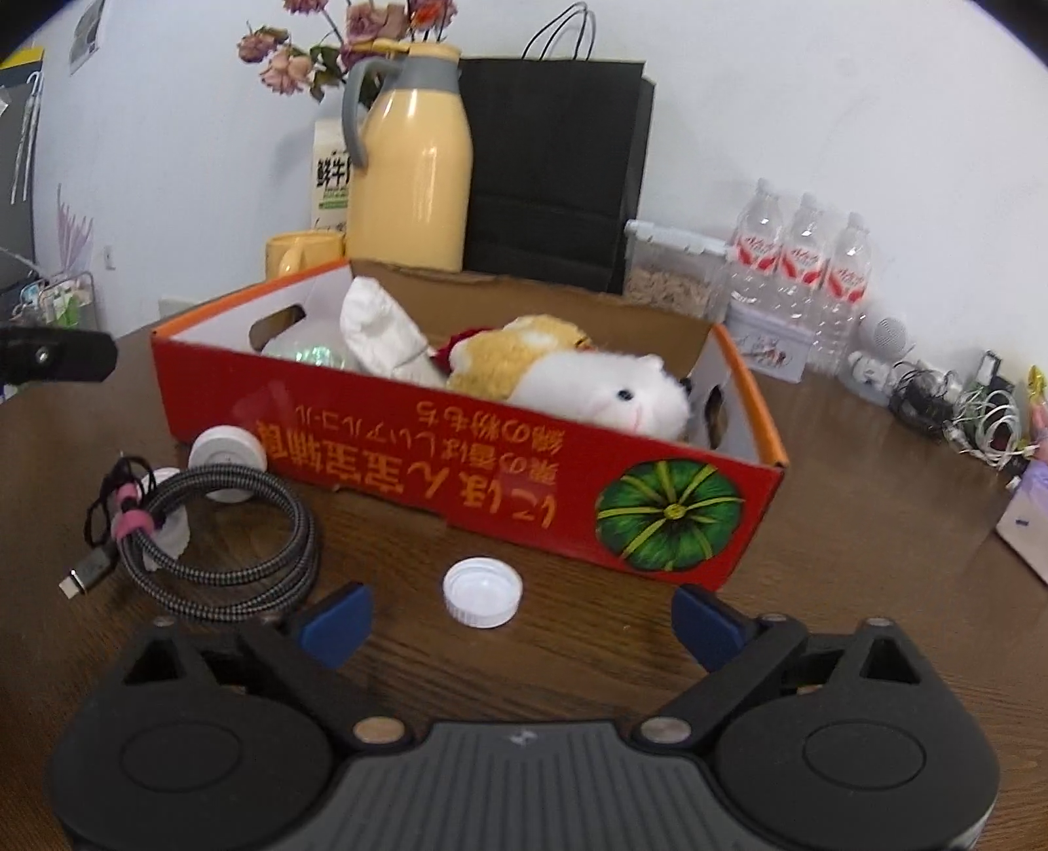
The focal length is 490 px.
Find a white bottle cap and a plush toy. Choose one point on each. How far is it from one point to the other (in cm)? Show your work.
White bottle cap: at (483, 590), depth ≈ 18.3 cm
Plush toy: at (590, 380), depth ≈ 20.9 cm
Difference across the image ≈ 9.6 cm
Depth difference = 20.9 - 18.3 = 2.6 cm
Distance = sqrt(difference across the image^2 + depth difference^2) = sqrt(9.6^2 + 2.6^2) = 9.9 cm
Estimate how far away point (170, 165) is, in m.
0.796
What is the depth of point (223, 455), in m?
0.197
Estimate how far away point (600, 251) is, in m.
0.522
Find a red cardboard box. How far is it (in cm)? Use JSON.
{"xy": [459, 452], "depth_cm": 19.6}
